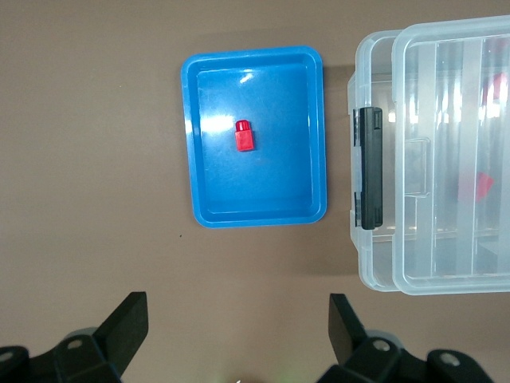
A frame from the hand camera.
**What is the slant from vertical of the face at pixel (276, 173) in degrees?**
89

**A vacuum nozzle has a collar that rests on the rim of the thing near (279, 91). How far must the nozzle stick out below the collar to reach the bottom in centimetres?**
2.6

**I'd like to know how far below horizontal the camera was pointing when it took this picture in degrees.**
81

